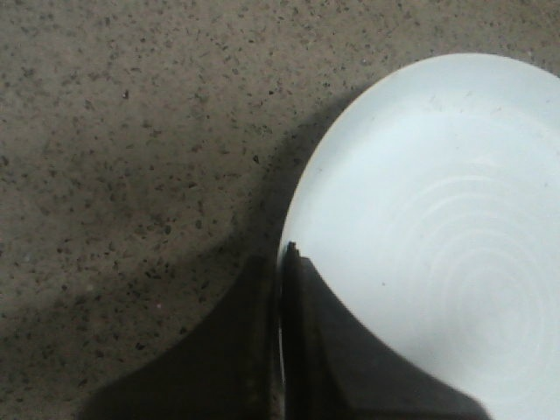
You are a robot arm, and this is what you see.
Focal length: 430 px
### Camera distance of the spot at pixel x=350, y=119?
Roughly 16.9 cm from the viewpoint.

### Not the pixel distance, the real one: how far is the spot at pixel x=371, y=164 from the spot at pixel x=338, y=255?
My estimate is 4.0 cm.

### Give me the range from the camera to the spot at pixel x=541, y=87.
Close to 19.1 cm.

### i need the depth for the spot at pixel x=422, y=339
16.3 cm from the camera.

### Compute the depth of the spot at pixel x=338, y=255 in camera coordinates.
About 16.1 cm.

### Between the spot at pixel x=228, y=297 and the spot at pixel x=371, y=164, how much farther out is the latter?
Something like 7.6 cm.

